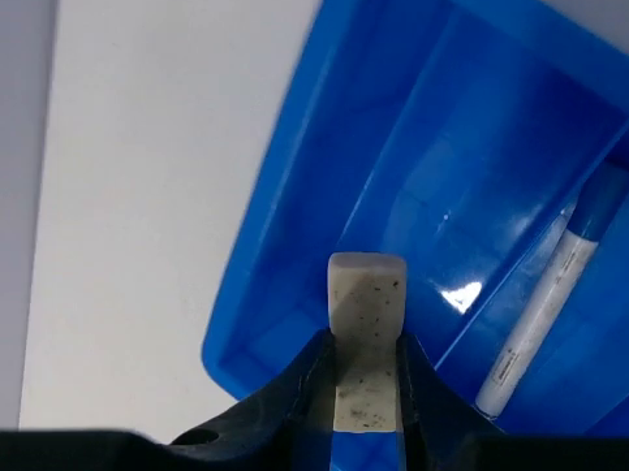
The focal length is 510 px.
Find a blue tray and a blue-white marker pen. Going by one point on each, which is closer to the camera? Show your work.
Blue tray: at (451, 113), depth ~ 22.5 cm
Blue-white marker pen: at (604, 190), depth ~ 20.1 cm
Compare the depths: 20.1 < 22.5
Closer: blue-white marker pen
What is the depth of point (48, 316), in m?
0.450
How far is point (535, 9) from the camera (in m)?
0.127
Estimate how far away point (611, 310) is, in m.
0.227
